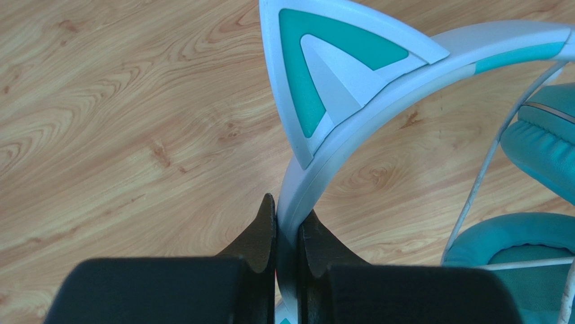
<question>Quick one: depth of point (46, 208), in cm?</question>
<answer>Around 36.7 centimetres</answer>
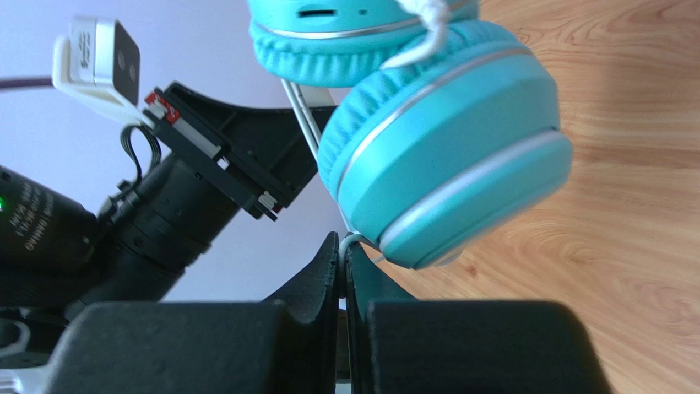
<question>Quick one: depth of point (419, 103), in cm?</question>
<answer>Around 10.0 centimetres</answer>
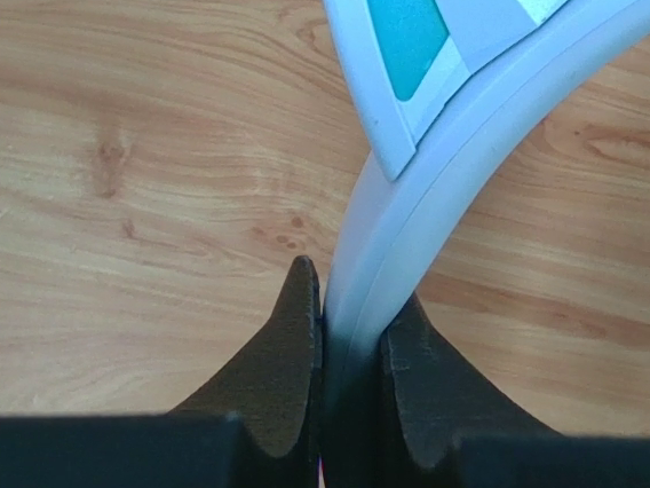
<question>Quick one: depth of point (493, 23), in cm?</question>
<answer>Around 8.4 centimetres</answer>
